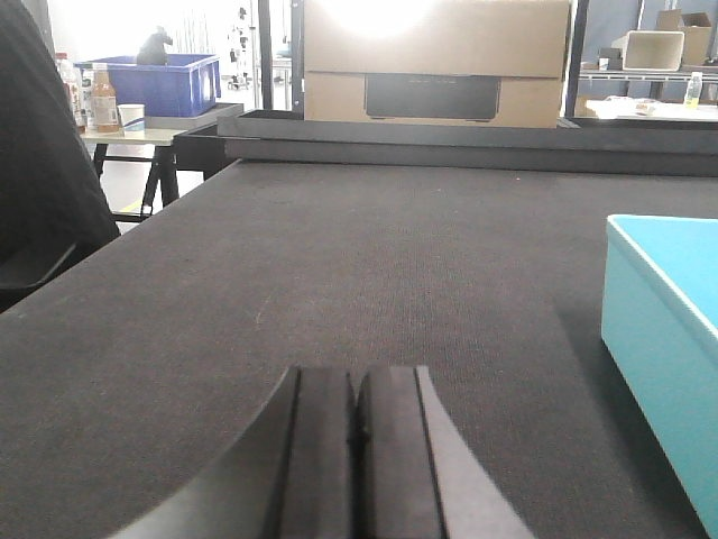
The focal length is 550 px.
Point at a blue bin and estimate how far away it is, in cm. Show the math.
Location: (183, 89)
Endpoints: (149, 65), (149, 115)
Span in the image = 115 − 65 = 50 px
Physical span ≈ 13.5 cm
Depth = focal length × physical span / span in the image = 550 × 13.5 / 50 = 148.5 cm
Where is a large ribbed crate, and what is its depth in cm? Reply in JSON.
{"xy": [659, 322], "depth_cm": 32.9}
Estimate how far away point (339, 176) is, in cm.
94.0
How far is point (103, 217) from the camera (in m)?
0.947
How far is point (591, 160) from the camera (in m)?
0.980
